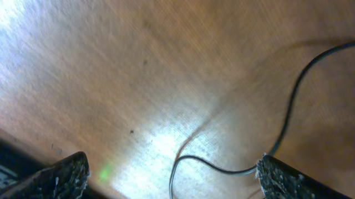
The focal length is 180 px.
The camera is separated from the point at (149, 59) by 15.2 cm.
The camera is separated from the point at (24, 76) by 16.5 cm.
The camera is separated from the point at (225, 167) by 21.7 cm.
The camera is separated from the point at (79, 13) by 13.6 cm.
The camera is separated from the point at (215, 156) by 20.7 cm.
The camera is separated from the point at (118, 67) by 15.7 cm.
